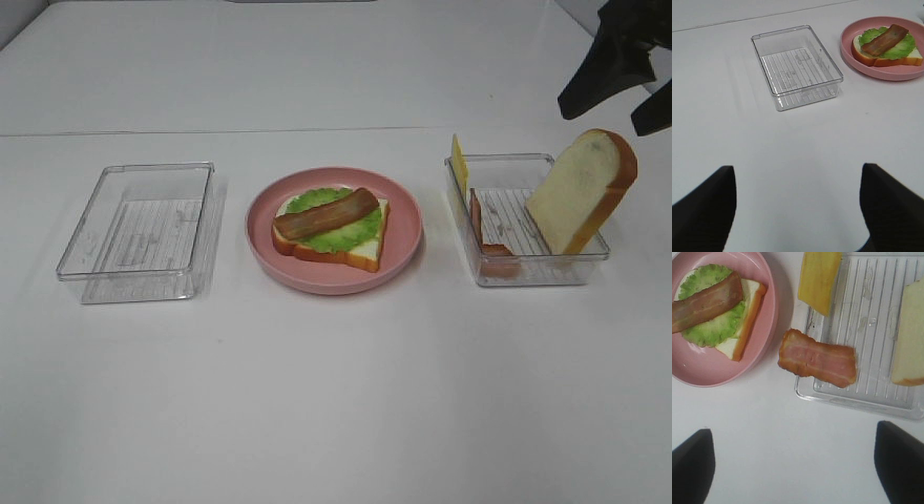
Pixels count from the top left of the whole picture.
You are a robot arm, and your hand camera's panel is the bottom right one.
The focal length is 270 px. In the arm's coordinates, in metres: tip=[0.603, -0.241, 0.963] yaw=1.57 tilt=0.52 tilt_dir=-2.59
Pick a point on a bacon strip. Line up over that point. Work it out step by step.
Bacon strip: pixel (817, 358)
Going straight down, the gripper lands at: (838, 411)
Gap right in the image ≈ -0.018 m
Gap up in the image ≈ 0.061 m
Image right, in the arm's axes = (cos(yaw), sin(yaw)) = (cos(1.57), sin(1.57)) = (0.001, 1.000)
Image up, in the arm's axes = (-sin(yaw), cos(yaw)) = (-1.000, 0.001)
Move = gap right × image right + gap up × image up = -0.018 × (0.001, 1.000) + 0.061 × (-1.000, 0.001) = (-0.061, -0.018) m
Target = tip + move = (0.603, -0.241) + (-0.061, -0.018) = (0.542, -0.259) m
Distance to move = √((-0.061)² + (-0.018)²) = 0.064 m
Lined up before the move (within 0.02 m)? 0.064 ≥ 0.02, so no
